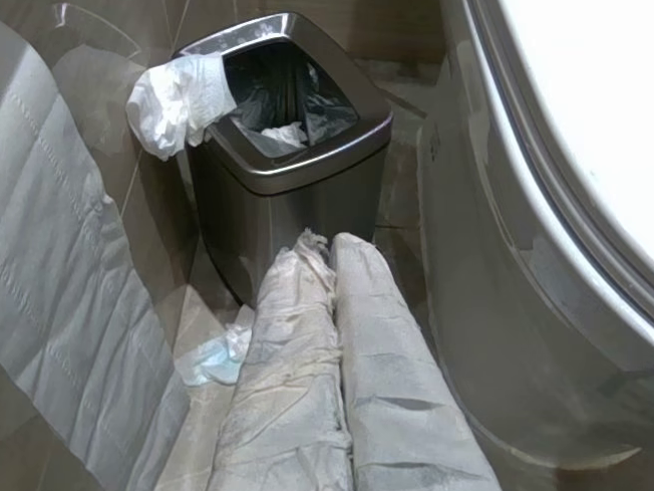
1. How far off is pixel x=33, y=260 from pixel x=133, y=365 (inches)? No need to be exact.
5 inches
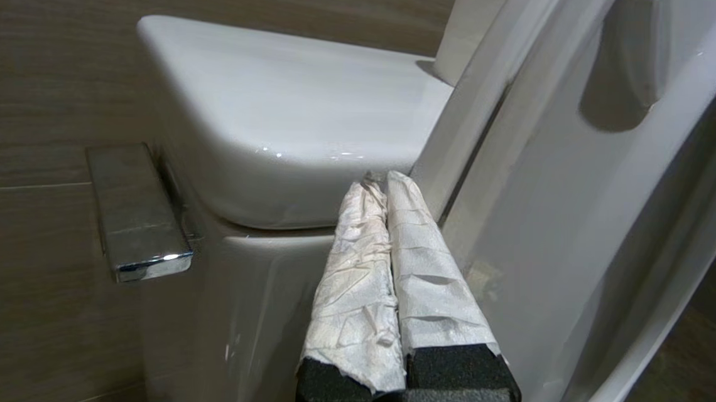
2. How far off is pixel x=133, y=112 from pixel x=311, y=199 (inches)? No need to be exact.
11 inches
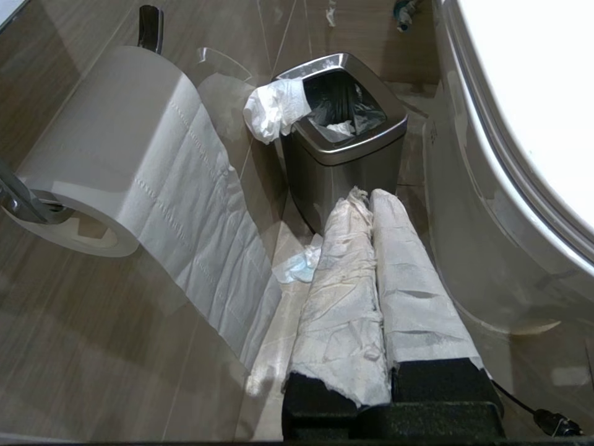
3. How far off is the small steel bin at x=340, y=142 from pixel x=322, y=197 (inches)? No need to be exact.
5 inches
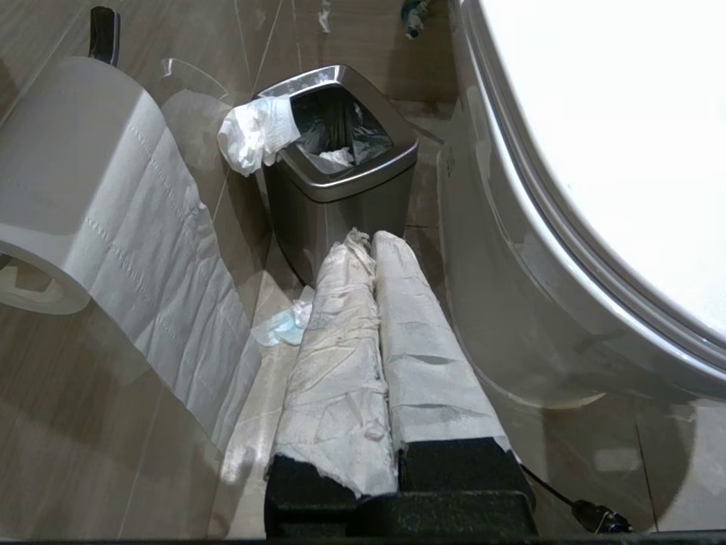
4. How far off is the toilet bowl at x=517, y=319 from the wall-mounted paper roll at x=63, y=188 (inches)? No need to be exact.
21 inches
